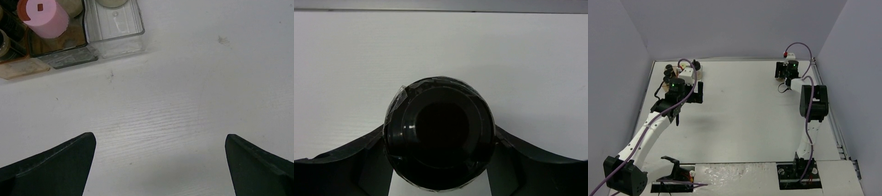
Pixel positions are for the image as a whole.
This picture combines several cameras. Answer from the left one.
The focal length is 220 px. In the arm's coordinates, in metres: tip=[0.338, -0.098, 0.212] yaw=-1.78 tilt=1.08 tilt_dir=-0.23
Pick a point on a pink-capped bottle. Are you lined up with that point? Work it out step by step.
Pink-capped bottle: pixel (44, 13)
Where the gripper would land if lowered straight down: (160, 148)
Offset right in the picture ≈ -0.138 m
Offset up in the picture ≈ 0.152 m
Picture right, in the arm's axes = (cos(yaw), sin(yaw)) = (cos(-1.78), sin(-1.78)) = (-0.208, -0.978)
Picture up, in the arm's axes = (-sin(yaw), cos(yaw)) = (0.978, -0.208)
Move = offset right × picture right + offset up × picture up = -0.138 × (-0.208, -0.978) + 0.152 × (0.978, -0.208) = (0.177, 0.103) m
Target = tip + move = (0.338, -0.098) + (0.177, 0.103) = (0.515, 0.005) m
Length of the move = √(0.177² + 0.103²) = 0.205 m
Lined up (within 0.02 m)? 0.205 ≥ 0.02, so no
